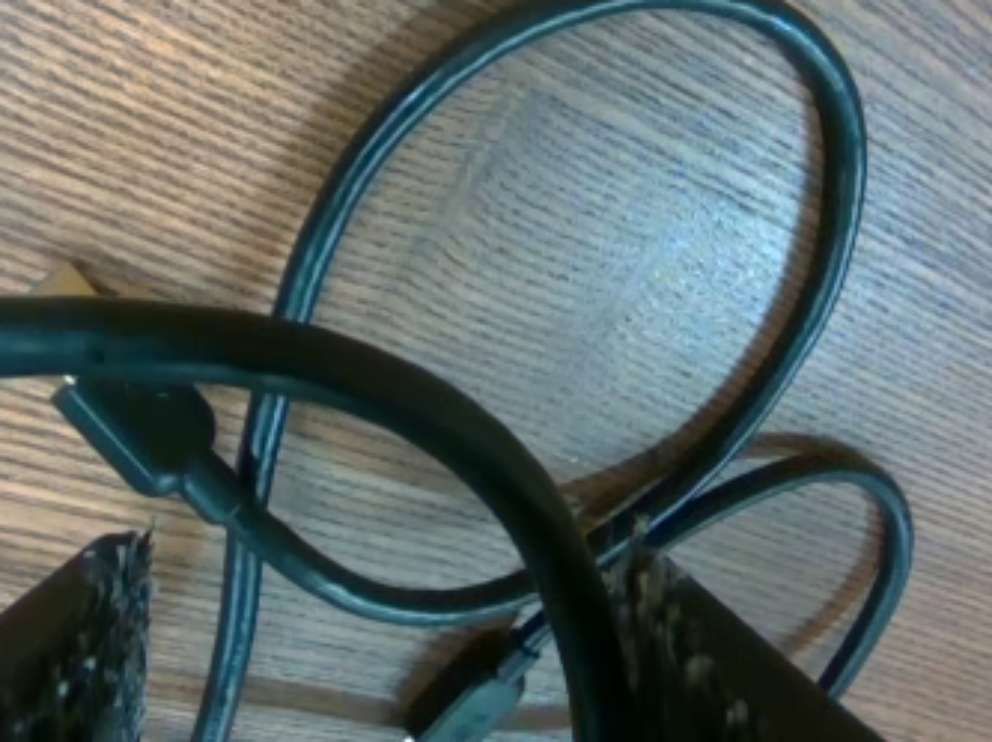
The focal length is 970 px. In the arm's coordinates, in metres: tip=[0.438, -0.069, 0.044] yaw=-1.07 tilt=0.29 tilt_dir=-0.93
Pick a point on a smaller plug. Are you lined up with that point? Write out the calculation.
Smaller plug: at (466, 704)
Going straight down, the gripper lands at: (286, 342)
Offset right in the picture ≈ 0.033 m
Offset up in the picture ≈ -0.085 m
Picture right, in the arm's axes = (cos(yaw), sin(yaw)) = (cos(-1.07), sin(-1.07)) = (0.480, -0.877)
Picture up, in the arm's axes = (-sin(yaw), cos(yaw)) = (0.877, 0.480)
Move = offset right × picture right + offset up × picture up = 0.033 × (0.480, -0.877) + (-0.085) × (0.877, 0.480) = (-0.059, -0.070) m
New position = tip + move = (0.438, -0.069) + (-0.059, -0.070) = (0.379, -0.139) m
Length of the move = √((-0.059)² + (-0.070)²) = 0.092 m
Lined up (within 0.02 m)? 0.092 ≥ 0.02, so no
